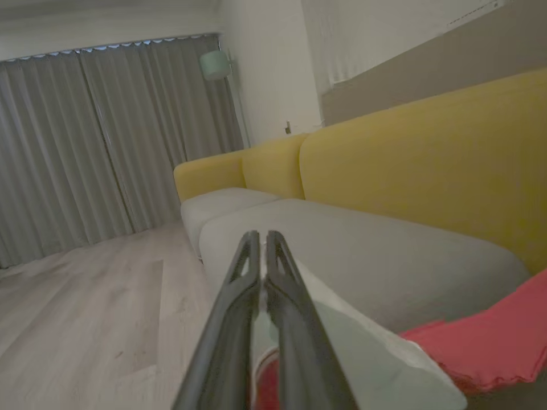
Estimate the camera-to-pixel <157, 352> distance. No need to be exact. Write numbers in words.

Ninety-six centimetres.

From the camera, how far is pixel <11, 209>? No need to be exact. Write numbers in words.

Two hundred seventy-three centimetres.

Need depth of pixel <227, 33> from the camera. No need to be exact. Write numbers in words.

Two hundred ninety-eight centimetres.

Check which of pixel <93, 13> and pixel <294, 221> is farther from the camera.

Pixel <93, 13>.

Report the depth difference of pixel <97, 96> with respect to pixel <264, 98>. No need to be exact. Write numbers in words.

Thirty-eight centimetres.

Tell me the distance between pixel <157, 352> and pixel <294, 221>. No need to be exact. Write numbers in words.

Sixty-nine centimetres.

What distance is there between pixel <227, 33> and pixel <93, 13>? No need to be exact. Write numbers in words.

One hundred thirty-six centimetres.

